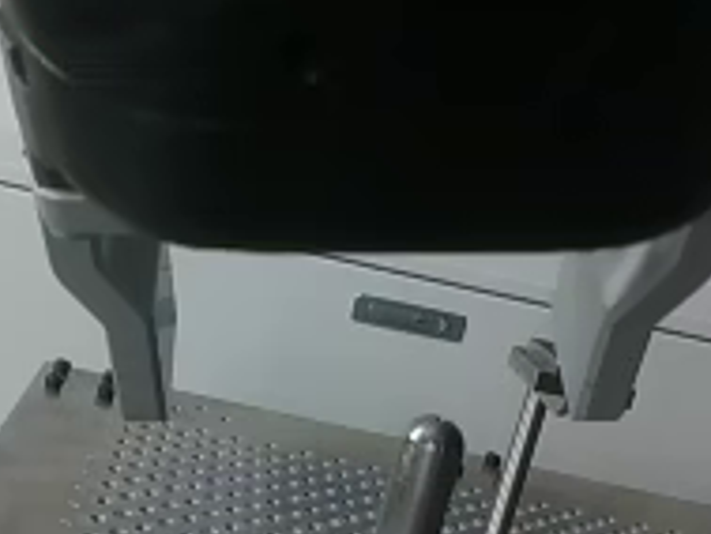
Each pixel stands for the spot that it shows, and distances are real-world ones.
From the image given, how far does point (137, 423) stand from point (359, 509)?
13.4 centimetres

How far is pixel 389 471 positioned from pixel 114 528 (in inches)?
7.91

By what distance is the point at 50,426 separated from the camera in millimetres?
584

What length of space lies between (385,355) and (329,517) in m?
0.62

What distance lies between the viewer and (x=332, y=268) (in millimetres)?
1152

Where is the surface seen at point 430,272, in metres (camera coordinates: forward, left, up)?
(1.172, -0.076, -0.006)

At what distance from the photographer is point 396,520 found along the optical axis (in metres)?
0.21

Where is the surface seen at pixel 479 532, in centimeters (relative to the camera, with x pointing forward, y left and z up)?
(59.5, -6.5, -13.9)

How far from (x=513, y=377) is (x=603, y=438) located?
0.395 ft

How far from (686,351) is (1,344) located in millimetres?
703

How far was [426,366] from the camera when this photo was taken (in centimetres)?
118.2

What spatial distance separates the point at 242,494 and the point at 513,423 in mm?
678

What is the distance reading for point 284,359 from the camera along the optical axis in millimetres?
1169

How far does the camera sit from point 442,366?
118.3cm

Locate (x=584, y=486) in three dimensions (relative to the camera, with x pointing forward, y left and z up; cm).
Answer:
(71.1, -14.2, -13.6)

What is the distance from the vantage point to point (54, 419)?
0.60 metres

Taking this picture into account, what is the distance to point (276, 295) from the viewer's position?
115.4cm

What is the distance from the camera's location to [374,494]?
0.61 meters
